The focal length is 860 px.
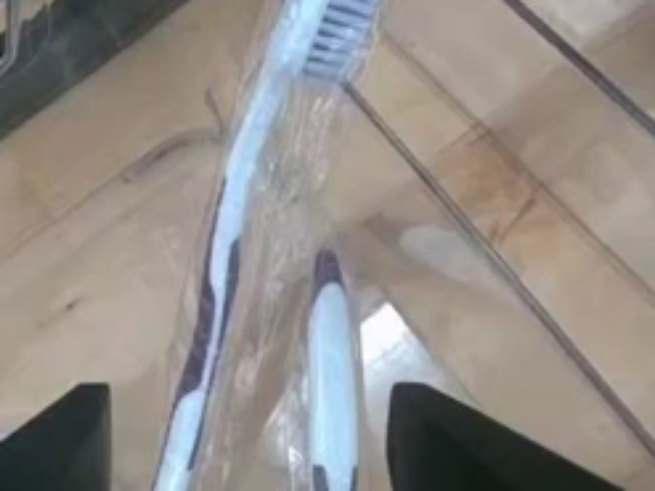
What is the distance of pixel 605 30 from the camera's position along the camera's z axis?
0.272m

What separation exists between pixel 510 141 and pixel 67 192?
138 mm

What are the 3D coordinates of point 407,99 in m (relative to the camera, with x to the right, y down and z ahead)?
(0.023, -0.044, 0.271)

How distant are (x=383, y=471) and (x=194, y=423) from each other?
65 millimetres

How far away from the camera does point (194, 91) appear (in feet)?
0.912

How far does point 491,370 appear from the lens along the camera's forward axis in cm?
24.7

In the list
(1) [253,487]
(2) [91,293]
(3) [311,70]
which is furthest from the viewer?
(2) [91,293]

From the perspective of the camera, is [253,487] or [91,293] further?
[91,293]

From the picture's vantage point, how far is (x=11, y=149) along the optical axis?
27.8cm

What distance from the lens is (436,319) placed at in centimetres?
25.2

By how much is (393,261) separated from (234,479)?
0.078 m

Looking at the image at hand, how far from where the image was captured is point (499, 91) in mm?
270

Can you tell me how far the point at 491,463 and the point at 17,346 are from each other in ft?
0.683

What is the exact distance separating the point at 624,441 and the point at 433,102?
0.110 m

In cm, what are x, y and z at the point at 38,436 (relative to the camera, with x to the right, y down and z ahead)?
(-2.9, 1.9, 8.2)

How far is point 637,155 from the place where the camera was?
10.27 inches

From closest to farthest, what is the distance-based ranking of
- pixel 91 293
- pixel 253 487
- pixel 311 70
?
pixel 311 70, pixel 253 487, pixel 91 293

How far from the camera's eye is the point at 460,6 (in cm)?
27.8

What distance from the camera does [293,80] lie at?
17.1 cm

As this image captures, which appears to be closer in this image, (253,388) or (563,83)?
(253,388)

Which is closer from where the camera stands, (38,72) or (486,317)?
(486,317)

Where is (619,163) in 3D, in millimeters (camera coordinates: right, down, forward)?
(81, -23, 260)

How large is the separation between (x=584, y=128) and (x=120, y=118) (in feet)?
0.466
